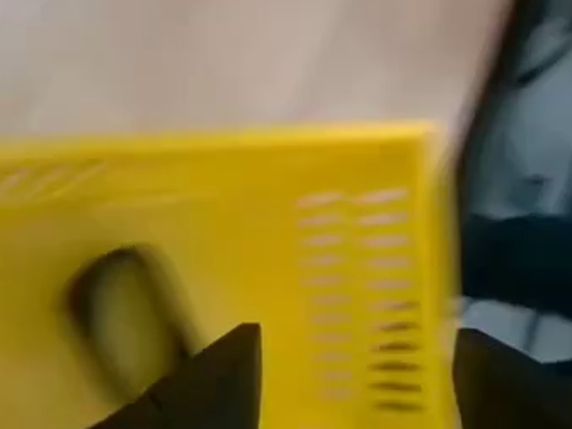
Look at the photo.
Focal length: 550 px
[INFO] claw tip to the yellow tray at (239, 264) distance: 8.1 centimeters.
